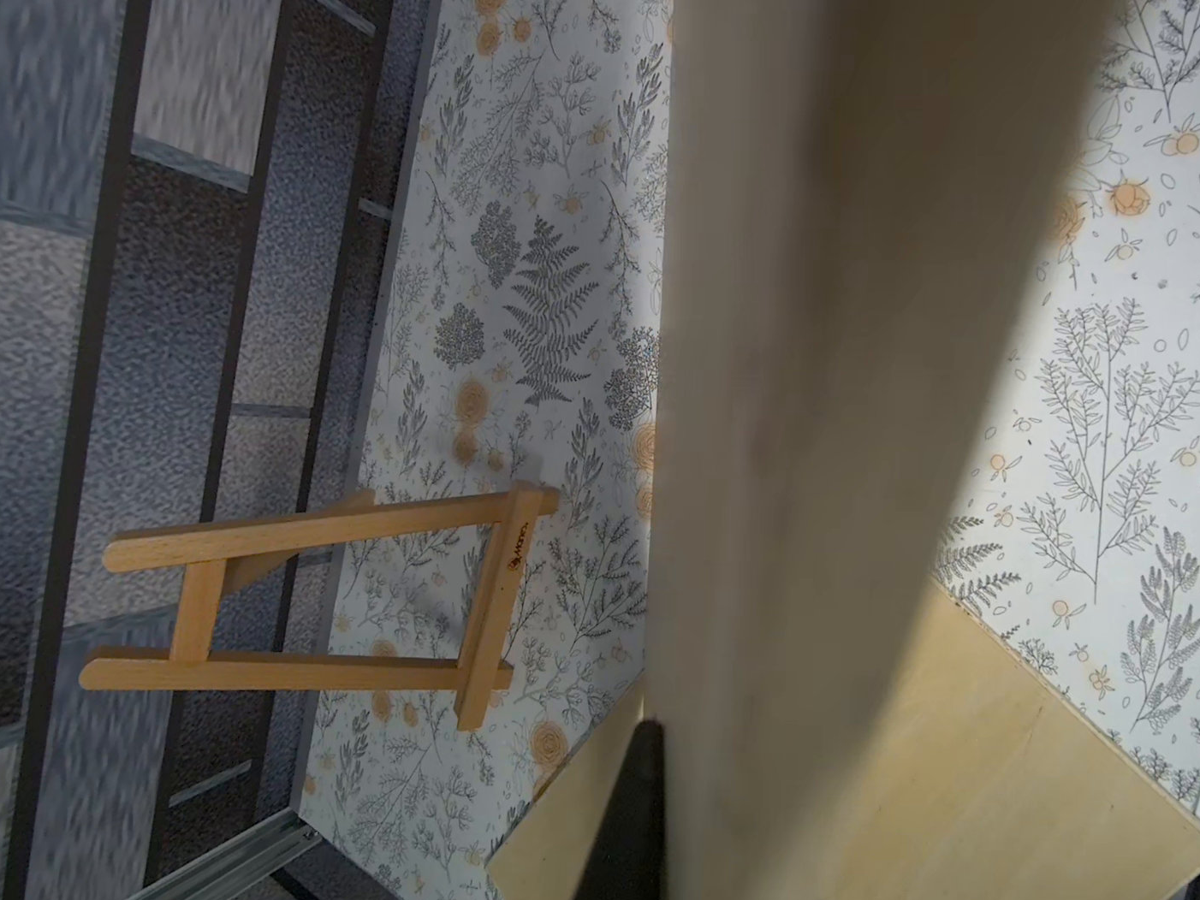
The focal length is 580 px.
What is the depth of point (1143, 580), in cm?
33.5
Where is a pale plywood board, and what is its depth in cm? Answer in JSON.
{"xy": [1010, 825], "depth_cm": 35.1}
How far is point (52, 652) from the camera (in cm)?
44.5
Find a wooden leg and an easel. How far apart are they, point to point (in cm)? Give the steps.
Wooden leg: at (484, 636), depth ~ 45.3 cm
Easel: at (228, 554), depth ~ 34.5 cm
Difference in the image plane ~ 14.4 cm
Depth difference = 45.3 - 34.5 = 10.8 cm
Total distance = sqrt(difference in the image plane**2 + depth difference**2) = sqrt(14.4**2 + 10.8**2) = 18.0 cm
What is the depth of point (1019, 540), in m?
0.360
